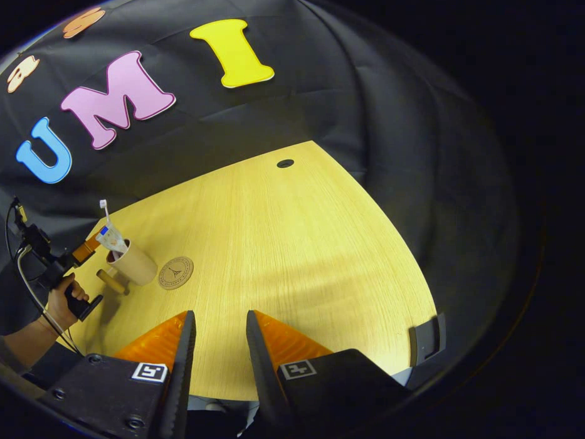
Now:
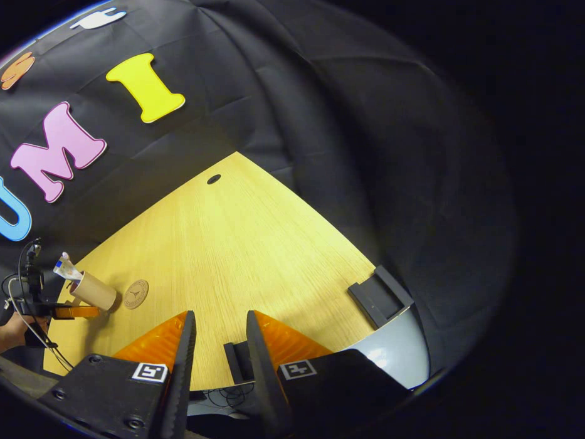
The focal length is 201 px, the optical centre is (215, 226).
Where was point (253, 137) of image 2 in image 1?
[332, 131]
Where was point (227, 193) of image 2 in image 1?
[300, 182]
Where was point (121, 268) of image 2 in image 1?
[162, 235]
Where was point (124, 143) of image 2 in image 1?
[195, 102]
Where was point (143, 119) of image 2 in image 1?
[224, 82]
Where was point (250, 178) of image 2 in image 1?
[328, 173]
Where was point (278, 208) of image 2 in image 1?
[361, 219]
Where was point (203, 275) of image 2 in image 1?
[265, 270]
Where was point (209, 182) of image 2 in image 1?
[279, 165]
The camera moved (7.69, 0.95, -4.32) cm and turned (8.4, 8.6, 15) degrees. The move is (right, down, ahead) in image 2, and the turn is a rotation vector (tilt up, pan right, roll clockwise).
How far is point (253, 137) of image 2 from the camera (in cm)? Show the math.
Match in image 1: (332, 131)
Lens distortion: too large to triangulate
Depth ≈ 67.9 cm
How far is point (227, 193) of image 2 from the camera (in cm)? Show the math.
Match in image 1: (300, 182)
Lens distortion: too large to triangulate
Depth ≈ 50.1 cm
